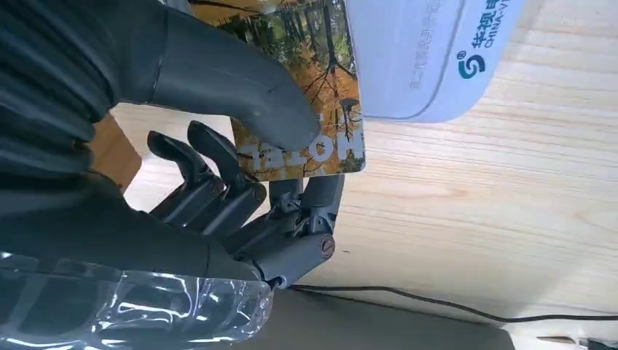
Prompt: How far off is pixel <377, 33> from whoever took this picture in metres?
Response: 0.127 m.

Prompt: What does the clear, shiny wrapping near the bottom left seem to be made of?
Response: It seems to be made of thin transparent plastic.

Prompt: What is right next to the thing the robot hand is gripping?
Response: A pale, rounded-corner device with a green logo is right next to it.

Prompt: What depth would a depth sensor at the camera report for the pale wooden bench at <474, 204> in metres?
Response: 0.241 m.

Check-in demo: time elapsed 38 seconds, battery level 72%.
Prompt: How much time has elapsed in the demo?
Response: 38 seconds

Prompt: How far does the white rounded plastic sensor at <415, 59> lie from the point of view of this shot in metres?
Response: 0.132 m.

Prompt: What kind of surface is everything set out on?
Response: Things are set out on a light surface with a wood-grain look.

